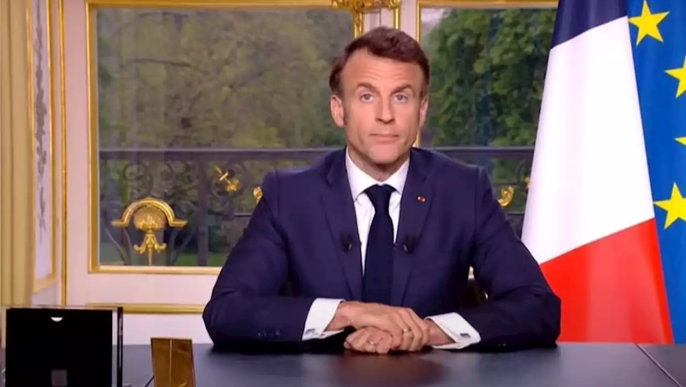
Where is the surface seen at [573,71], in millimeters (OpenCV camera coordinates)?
(750, -395, 2971)

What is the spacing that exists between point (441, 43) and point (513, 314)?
2.08 m

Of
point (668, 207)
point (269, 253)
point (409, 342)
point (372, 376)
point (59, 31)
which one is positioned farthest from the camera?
point (59, 31)

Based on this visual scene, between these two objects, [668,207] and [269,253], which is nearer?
[269,253]

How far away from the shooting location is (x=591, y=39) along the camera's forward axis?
117 inches

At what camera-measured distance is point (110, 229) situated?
401 cm

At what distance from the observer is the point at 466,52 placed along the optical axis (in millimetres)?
3850

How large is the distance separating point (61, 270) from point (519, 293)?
2.44 metres

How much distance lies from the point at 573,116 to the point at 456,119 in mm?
982

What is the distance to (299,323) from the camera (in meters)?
1.91

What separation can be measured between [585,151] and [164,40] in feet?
6.20

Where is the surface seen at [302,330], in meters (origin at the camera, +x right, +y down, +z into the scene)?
(-0.08, 0.29, 1.90)

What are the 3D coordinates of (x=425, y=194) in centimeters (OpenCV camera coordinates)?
(21, 0, 226)

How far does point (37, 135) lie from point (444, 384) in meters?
2.70

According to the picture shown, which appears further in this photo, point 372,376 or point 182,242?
point 182,242

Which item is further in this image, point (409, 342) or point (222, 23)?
point (222, 23)

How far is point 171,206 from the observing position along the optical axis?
13.1 ft

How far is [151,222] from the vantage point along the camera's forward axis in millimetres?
3996

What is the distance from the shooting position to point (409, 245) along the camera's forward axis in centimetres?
221

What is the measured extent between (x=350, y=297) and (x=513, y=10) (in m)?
2.05

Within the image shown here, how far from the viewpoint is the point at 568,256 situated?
9.71ft

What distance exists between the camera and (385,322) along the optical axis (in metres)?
1.86

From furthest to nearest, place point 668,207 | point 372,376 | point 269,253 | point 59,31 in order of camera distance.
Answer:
1. point 59,31
2. point 668,207
3. point 269,253
4. point 372,376
